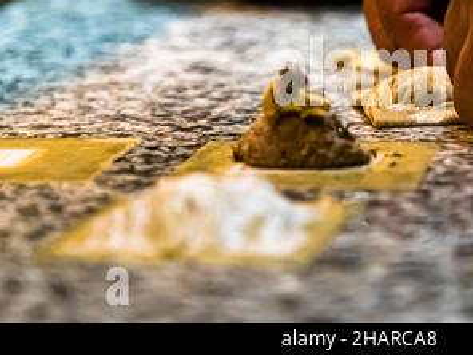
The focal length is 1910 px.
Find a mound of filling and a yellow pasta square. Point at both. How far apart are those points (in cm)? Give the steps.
Mound of filling: at (299, 136), depth ≈ 69.0 cm
Yellow pasta square: at (205, 226), depth ≈ 61.3 cm
Offset in the image plane ≈ 3.9 cm
Depth offset = 69.0 - 61.3 = 7.7 cm
Distance = √(offset in the image plane² + depth offset²) = √(3.9² + 7.7²) = 8.6 cm
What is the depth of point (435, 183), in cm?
67.8
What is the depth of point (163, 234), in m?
0.61
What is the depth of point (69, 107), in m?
0.81
